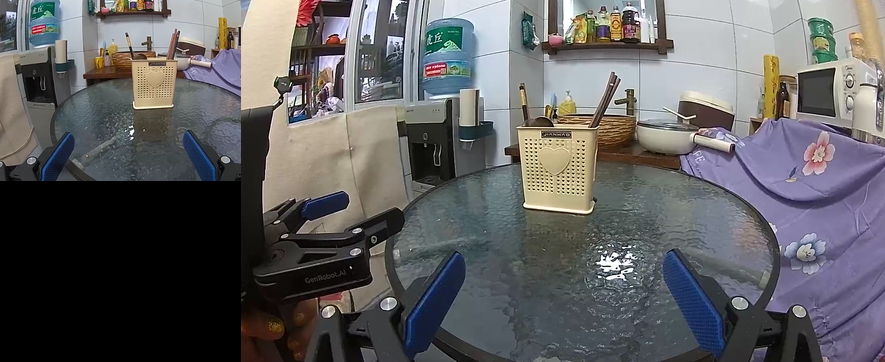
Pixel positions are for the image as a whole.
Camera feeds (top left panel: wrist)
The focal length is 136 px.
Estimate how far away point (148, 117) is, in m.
0.389
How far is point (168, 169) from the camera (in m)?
0.207
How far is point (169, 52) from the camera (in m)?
0.436
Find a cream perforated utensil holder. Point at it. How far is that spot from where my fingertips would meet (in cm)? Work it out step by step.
Where the fingertips would meet: pixel (128, 128), depth ~ 13.1 cm
Cream perforated utensil holder: pixel (153, 83), depth ~ 40.0 cm
Forward = object depth - fingertip depth = 40.0 - 13.1 = 26.9 cm
Right of the fingertips ~ 7.3 cm
Down from the fingertips ~ -6.3 cm
Straight-line distance = sqrt(forward**2 + right**2 + down**2) = sqrt(26.9**2 + 7.3**2 + (-6.3)**2) = 28.6 cm
